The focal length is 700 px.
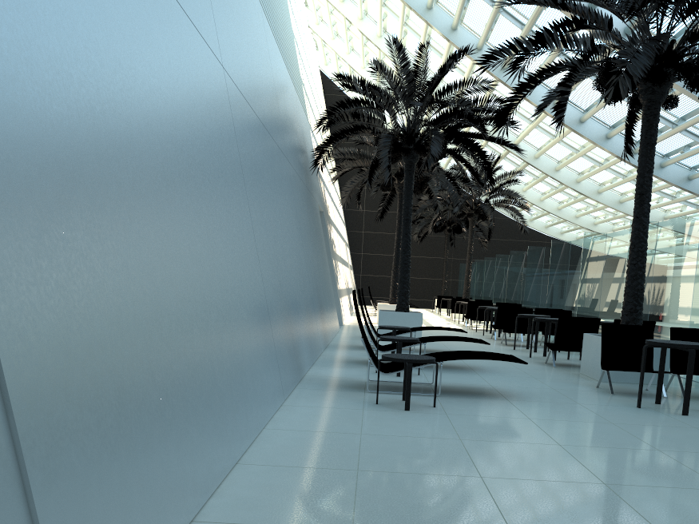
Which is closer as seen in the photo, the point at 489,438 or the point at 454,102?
the point at 489,438

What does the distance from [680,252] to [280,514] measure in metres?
10.2

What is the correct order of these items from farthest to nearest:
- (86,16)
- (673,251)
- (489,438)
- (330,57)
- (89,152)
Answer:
(330,57) → (673,251) → (489,438) → (86,16) → (89,152)

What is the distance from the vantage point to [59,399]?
2.29 meters

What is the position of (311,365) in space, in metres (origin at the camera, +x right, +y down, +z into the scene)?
(-0.55, 1.50, 10.06)

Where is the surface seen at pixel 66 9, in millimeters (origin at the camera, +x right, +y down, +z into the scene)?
(-1188, -1042, 3187)

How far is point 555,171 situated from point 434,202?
706 cm

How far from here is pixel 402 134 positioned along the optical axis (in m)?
16.4

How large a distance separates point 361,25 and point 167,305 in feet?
87.4

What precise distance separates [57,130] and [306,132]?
16057 mm

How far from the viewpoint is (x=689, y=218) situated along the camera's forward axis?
11.5m

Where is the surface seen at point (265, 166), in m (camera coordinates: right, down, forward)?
(-1.03, -1.15, 8.95)

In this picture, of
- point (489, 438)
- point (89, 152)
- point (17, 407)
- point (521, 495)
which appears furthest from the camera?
point (489, 438)

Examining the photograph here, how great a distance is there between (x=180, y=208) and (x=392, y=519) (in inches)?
89.1

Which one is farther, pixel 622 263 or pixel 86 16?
pixel 622 263

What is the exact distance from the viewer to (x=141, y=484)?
2818mm

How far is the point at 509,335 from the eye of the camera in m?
19.9

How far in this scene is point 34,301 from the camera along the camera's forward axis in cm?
229

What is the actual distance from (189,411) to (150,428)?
0.64 meters

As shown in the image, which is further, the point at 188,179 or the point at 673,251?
the point at 673,251

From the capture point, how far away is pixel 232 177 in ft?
21.0

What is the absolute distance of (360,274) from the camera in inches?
1615

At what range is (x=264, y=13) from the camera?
1255 cm
